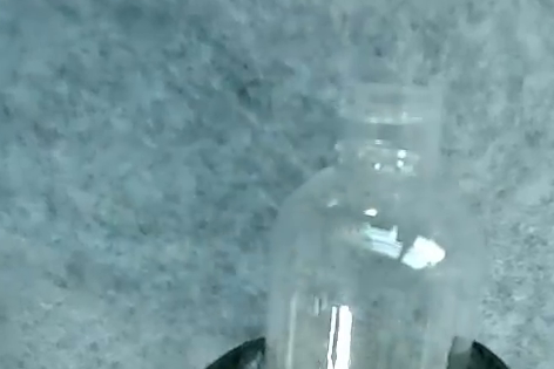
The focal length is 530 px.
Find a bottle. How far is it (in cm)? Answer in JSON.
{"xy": [377, 244], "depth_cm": 11.5}
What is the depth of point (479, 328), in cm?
13.5
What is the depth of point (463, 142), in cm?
11.9
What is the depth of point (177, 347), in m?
0.127
